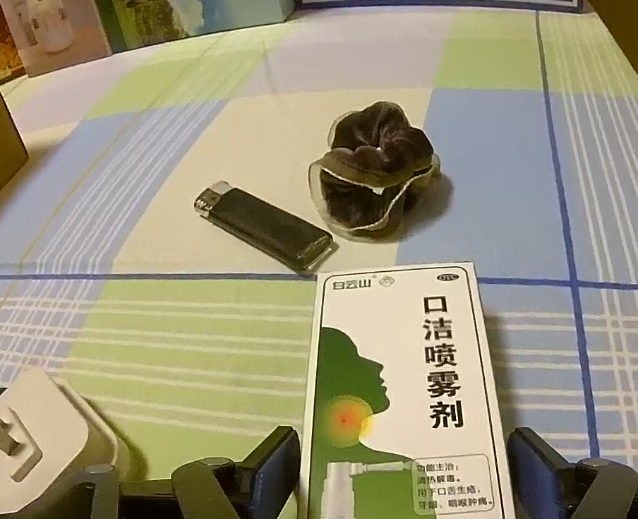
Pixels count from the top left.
> How far from the camera would you say the point at (34, 371) is? Tell me briefly.
Close to 185 mm.
> Check which of the point at (473, 316) and the point at (475, 125) is farther from the camera. Answer in a sentence.
The point at (475, 125) lies farther out.
> Which of these is closer to the viewer: the point at (417, 41) or the charger at (31, 452)? Answer in a sentence.
The nearer one is the charger at (31, 452).
> Is the green-and-white spray box at (405, 360) at less than 190 mm from the camera? (yes/no)
Yes.
